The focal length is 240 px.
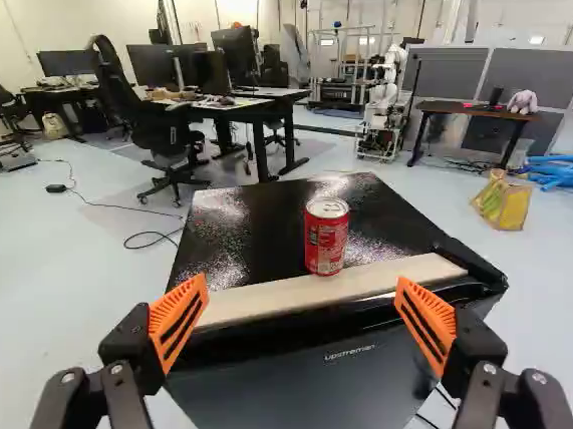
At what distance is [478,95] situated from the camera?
2667 millimetres

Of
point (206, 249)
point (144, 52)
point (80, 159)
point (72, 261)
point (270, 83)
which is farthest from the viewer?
point (80, 159)

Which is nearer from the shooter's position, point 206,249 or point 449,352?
point 449,352

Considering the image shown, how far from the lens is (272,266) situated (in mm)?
377

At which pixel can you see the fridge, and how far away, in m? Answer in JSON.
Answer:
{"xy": [351, 382], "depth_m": 0.362}

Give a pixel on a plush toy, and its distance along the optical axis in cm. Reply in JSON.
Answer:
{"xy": [523, 102], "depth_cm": 216.5}

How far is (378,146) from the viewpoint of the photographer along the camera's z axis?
9.777ft

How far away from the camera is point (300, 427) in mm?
431

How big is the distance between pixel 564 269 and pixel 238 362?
6.802 feet

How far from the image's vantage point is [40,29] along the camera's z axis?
407.0 cm

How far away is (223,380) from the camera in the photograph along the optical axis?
0.28 meters

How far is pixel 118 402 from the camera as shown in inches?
3.56

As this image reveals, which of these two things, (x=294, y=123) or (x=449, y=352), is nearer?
(x=449, y=352)

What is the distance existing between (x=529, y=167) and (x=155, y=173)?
4.18 metres

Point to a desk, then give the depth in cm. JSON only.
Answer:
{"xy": [452, 107], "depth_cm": 253.0}

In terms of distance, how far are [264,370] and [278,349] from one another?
38 millimetres

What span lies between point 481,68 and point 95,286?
396.2 centimetres

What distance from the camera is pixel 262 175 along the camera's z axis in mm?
2436

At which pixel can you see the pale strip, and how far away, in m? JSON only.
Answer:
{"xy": [261, 300], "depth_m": 0.313}

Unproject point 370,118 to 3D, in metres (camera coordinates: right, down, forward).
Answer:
(1.026, -1.155, 2.933)

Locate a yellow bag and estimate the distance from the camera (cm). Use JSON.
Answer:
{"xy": [513, 207], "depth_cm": 165.3}

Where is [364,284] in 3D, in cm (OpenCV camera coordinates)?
(11.0, 9.8, 32.4)
